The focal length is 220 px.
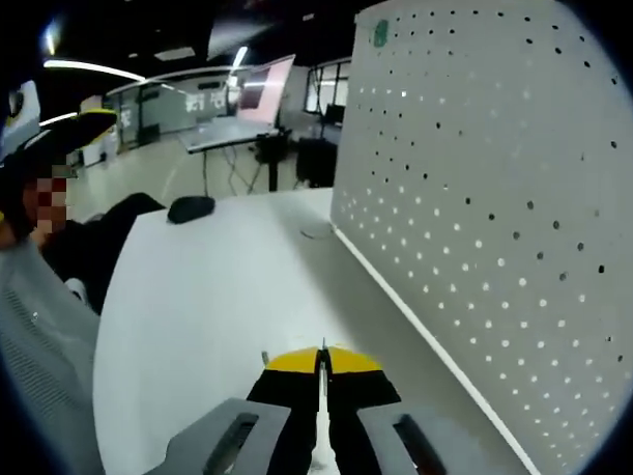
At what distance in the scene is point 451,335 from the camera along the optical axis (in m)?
0.175

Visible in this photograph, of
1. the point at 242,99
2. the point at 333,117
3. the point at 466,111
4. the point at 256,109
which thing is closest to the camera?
the point at 466,111

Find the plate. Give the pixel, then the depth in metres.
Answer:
(506,217), 0.118 metres

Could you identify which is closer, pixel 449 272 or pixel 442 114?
pixel 442 114

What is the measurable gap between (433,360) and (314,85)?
18.934ft

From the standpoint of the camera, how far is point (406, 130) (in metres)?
0.192

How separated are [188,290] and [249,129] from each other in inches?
21.64

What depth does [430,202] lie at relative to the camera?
0.186 metres

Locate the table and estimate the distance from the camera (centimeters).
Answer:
[216,300], 22.9 centimeters

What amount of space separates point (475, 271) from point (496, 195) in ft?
0.219

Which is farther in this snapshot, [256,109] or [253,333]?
[256,109]

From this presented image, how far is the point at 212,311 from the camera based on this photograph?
215mm

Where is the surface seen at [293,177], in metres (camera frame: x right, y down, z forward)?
(-0.299, -0.779, 2.788)

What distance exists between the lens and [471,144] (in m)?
0.132

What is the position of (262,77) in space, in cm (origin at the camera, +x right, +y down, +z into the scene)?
(-18.7, -54.8, 58.7)

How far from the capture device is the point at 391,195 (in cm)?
23.5

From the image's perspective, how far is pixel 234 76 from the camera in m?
3.747

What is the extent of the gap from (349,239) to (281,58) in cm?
60.4

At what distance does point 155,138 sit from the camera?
3.699m
